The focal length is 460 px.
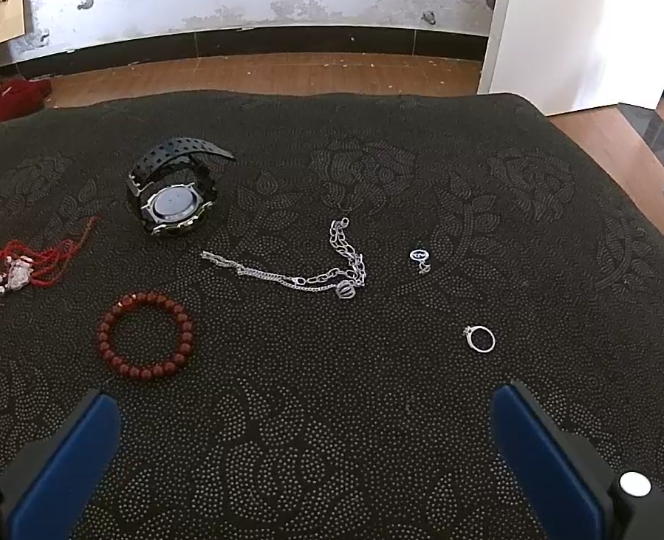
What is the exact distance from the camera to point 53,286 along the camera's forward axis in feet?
0.970

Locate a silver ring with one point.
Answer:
[481,339]

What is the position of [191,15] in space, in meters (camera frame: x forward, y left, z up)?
(1.375, 0.490, 0.907)

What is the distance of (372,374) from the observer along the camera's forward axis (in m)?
0.265

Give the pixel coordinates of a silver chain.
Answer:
[347,288]

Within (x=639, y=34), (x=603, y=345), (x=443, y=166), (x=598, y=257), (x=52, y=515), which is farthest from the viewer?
(x=639, y=34)

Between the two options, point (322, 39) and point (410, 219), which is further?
point (322, 39)

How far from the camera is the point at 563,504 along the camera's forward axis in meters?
0.071

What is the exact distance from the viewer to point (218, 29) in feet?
4.681

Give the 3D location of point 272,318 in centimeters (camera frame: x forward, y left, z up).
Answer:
(28.8, 3.8, -3.1)

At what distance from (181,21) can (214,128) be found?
1291mm

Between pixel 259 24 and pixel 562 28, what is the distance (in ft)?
3.331

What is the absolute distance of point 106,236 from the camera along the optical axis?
328 millimetres

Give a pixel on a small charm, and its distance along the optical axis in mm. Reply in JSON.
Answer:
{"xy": [422, 258], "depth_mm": 323}

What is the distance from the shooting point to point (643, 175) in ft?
3.832

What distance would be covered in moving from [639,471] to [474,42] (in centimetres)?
164.5

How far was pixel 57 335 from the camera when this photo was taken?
26.9cm

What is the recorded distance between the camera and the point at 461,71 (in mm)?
1477

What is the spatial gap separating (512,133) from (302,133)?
22.3cm

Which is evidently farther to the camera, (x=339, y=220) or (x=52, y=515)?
(x=339, y=220)
